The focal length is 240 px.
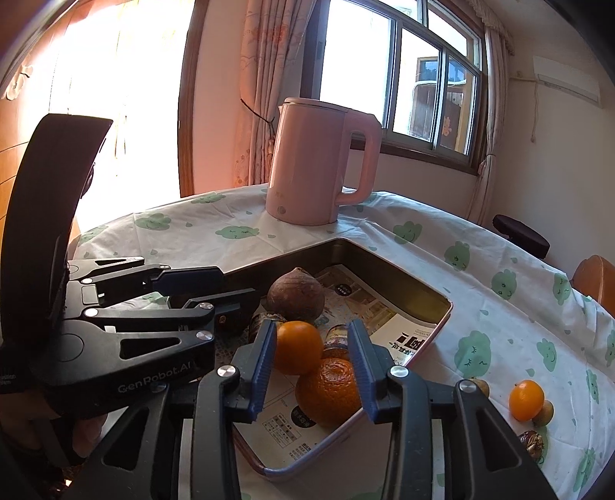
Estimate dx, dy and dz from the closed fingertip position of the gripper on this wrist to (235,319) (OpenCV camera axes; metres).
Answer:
(-0.046, -0.004, 0.004)

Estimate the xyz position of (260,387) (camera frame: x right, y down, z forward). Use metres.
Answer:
(-0.018, 0.044, 0.075)

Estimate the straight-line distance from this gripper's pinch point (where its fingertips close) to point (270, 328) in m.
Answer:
0.03

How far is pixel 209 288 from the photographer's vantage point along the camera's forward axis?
0.553 feet

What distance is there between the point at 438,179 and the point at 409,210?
1507 mm

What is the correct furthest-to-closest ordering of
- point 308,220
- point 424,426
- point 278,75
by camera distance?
point 278,75, point 308,220, point 424,426

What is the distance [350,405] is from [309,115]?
1.210 feet

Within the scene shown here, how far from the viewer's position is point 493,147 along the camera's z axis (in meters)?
1.45

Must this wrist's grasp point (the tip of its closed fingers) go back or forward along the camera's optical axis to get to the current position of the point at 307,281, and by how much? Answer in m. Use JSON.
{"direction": "forward", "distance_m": 0.061}

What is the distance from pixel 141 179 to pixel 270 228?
89.7cm

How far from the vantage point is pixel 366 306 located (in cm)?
23.9

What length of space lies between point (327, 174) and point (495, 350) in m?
0.35

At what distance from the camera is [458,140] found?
1.60m

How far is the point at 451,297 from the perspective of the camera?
0.846 ft

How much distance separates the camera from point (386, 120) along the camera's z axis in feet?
3.93

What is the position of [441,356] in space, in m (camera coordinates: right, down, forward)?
(0.124, 0.086, 0.186)

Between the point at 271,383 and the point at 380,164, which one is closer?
the point at 271,383

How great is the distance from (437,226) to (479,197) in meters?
2.02

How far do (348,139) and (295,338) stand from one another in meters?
0.34

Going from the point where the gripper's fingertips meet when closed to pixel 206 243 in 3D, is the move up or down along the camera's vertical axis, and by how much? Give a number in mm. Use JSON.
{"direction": "up", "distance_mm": 68}

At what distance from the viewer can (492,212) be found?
180.1cm

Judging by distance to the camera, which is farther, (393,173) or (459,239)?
(393,173)

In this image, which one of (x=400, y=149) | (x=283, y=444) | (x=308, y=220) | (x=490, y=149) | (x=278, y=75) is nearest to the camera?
(x=283, y=444)

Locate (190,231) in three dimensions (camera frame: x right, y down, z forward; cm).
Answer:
(-18.7, -5.2, 33.2)

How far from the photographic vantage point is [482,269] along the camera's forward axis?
11.58 inches

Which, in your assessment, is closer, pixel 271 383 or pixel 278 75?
pixel 271 383

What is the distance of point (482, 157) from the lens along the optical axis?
5.243 ft
